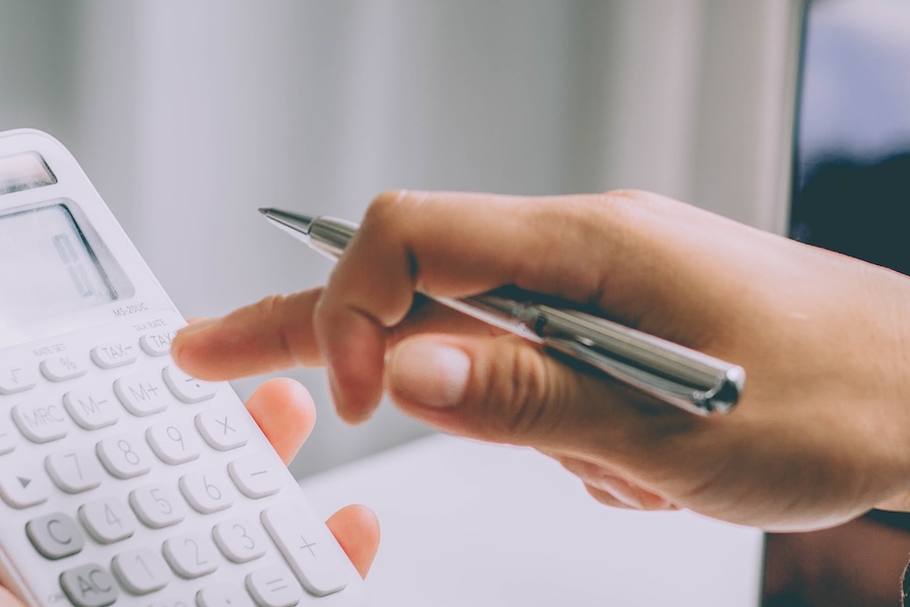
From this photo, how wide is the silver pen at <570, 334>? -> 1.0 centimeters
